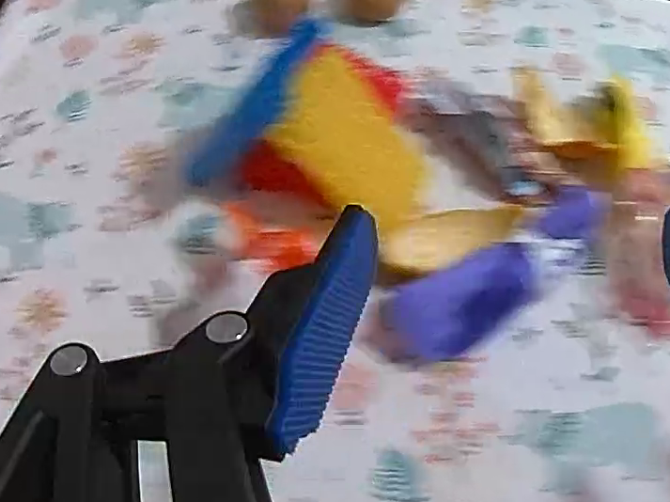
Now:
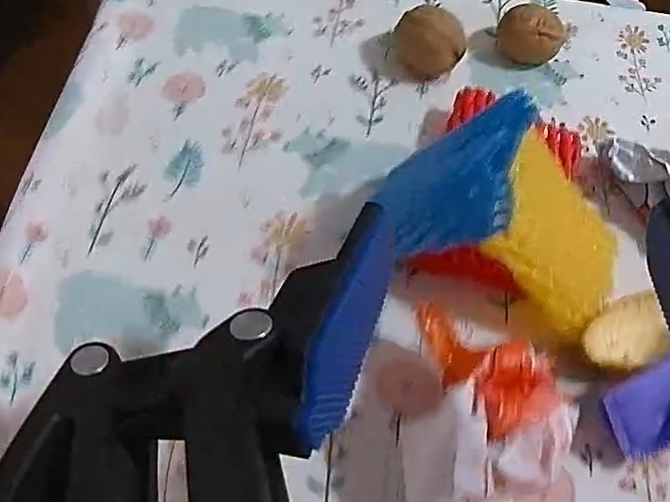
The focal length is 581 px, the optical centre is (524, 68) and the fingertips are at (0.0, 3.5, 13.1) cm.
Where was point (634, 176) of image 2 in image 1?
[452, 112]
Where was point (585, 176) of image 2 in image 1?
[414, 114]
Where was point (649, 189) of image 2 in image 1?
[463, 122]
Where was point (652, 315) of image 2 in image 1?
[455, 229]
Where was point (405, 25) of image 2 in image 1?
out of view
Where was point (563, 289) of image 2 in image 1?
[364, 197]
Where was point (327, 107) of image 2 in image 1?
[192, 58]
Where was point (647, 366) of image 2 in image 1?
[439, 271]
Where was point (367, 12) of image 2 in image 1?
out of view
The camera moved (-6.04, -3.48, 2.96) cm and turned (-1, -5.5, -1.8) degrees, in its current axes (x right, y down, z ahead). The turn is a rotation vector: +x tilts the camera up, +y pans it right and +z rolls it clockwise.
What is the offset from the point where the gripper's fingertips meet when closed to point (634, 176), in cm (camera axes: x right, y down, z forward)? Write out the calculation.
In image 1: (452, 112)
Lens distortion: small
With the camera's turn undone = (452, 112) rotated by (1, 5.5, 1.8) degrees = (507, 100)
Disparity in x = 507 - 634 = -127 px
Pixels from centre = 507 - 524 = -17 px
Depth = (focal length * move right - pixels from centre * move ahead) / disparity = (581 * (-6.04) - (-17) * 2.96) / (-127) = (-3509.24 - (-50.32)) / (-127) = -3458.92 / (-127) = 27.2 cm
Right of the camera ≈ 5.3 cm
Down from the camera ≈ 5.2 cm
Offset = (right, down, depth) - fingertips = (5.3, 5.2, 27.2) - (0.0, 3.5, 13.1) = (5.3, 1.7, 14.1) cm
Between the fingers? no
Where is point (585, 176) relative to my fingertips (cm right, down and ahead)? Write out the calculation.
In image 1: (414, 114)
Lens distortion: small
With the camera's turn undone = (414, 114) rotated by (1, 5.5, 1.8) degrees = (470, 101)
Disparity in x = 470 - 585 = -115 px
Pixels from centre = 470 - 524 = -54 px
Depth = (focal length * move right - pixels from centre * move ahead) / disparity = (581 * (-6.04) - (-54) * 2.96) / (-115) = (-3509.24 - (-159.84)) / (-115) = -3349.4 / (-115) = 29.1 cm
Right of the camera = (x - centre x) * depth / focal length = (585 - 524) * 29.1 / 581 = 3.1 cm
Down from the camera = (y - centre y) * depth / focal length = (176 - 68) * 29.1 / 581 = 5.4 cm
Offset = (right, down, depth) - fingertips = (3.1, 5.4, 29.1) - (0.0, 3.5, 13.1) = (3.1, 1.9, 16.0) cm
Between the fingers? no
